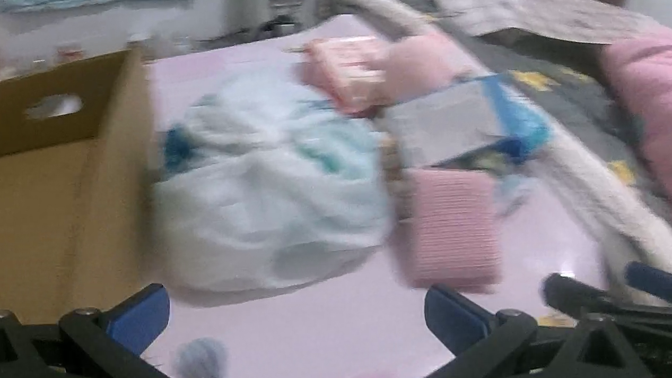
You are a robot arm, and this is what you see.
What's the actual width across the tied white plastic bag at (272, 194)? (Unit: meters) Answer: About 0.190 m, judging by the image.
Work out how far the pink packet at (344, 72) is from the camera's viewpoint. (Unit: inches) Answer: About 20.0 in.
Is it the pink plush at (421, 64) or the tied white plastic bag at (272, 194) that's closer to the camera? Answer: The tied white plastic bag, by the look of it.
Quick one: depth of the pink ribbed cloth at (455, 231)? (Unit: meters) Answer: 0.325 m or so.
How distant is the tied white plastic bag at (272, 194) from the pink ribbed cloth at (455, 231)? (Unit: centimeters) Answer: Looks like 16.1 cm.
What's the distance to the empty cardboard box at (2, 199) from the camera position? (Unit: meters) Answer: 0.408 m from the camera.
